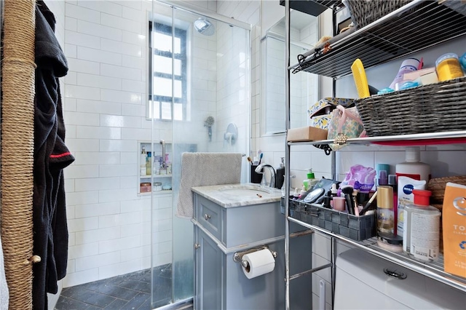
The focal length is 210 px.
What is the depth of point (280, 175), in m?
1.403
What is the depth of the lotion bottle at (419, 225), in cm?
51.1
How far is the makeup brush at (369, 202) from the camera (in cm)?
67.0
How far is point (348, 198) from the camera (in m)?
0.715
